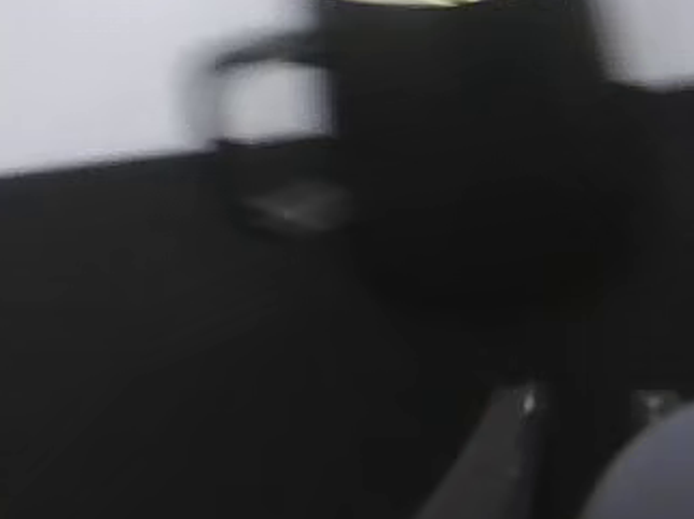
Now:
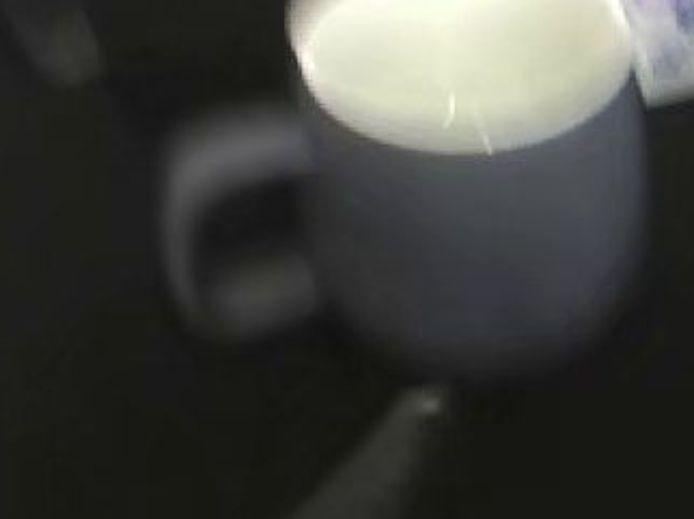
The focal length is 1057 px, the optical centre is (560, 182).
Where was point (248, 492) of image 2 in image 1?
out of view
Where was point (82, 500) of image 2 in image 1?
out of view
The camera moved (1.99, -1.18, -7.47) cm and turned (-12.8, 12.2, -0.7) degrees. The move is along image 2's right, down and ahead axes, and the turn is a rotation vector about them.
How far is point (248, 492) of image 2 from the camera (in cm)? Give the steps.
Same point in image 1: out of view, so can't triangulate
Depth ~ 24.0 cm
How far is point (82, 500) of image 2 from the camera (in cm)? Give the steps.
Same point in image 1: out of view, so can't triangulate
Depth ~ 23.9 cm
